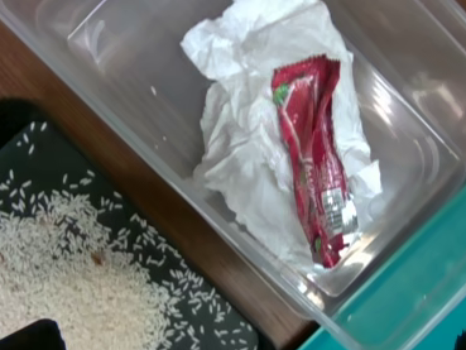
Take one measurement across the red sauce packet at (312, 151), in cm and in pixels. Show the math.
Physical span ≈ 13.5 cm
Opposite edges: (304, 61), (323, 266)
Apparent span = √((323 - 304)² + (266 - 61)²) = 206 px
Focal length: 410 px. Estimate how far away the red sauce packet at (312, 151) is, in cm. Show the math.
Distance from the camera = focal length × physical span / apparent span = 410 × 13.5 / 206 = 26.9 cm
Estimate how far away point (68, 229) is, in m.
0.307
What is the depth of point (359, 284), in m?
0.332
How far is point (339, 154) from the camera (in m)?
0.288
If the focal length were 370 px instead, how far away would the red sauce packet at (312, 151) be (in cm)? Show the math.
Distance from the camera = focal length × physical span / apparent span = 370 × 13.5 / 206 = 24.2 cm
